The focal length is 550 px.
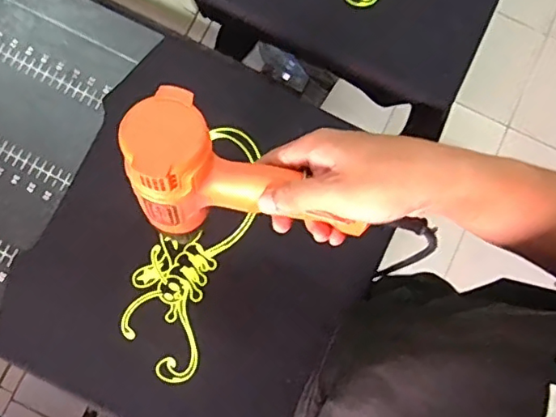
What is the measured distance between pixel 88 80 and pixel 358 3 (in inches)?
13.12

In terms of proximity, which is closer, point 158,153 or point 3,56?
point 158,153

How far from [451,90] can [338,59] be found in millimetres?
135

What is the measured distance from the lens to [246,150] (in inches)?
24.73

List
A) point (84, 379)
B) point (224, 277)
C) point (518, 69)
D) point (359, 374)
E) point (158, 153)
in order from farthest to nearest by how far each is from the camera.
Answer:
point (518, 69), point (224, 277), point (84, 379), point (359, 374), point (158, 153)

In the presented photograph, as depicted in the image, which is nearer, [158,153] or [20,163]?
[158,153]

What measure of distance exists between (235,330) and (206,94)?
0.886 ft

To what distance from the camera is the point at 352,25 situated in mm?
684

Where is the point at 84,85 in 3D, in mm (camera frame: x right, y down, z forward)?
(-223, -141, 618)

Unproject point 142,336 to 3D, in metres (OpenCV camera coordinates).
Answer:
(-0.146, 0.137, 0.572)

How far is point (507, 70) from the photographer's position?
76.90 inches

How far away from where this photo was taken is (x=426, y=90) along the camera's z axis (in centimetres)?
68.8

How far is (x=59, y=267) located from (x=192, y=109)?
0.28 m

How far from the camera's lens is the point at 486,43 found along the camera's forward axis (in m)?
1.91

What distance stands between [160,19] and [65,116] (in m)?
0.21

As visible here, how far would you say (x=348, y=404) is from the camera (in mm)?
417

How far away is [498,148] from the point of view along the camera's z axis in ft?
5.80

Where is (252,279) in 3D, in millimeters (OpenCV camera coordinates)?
(-30, 78, 606)

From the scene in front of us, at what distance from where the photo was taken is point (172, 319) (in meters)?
0.58

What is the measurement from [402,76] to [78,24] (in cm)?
38.6

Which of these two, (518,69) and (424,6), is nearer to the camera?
(424,6)

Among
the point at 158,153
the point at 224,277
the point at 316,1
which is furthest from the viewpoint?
the point at 316,1

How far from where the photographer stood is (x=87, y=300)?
0.56 m
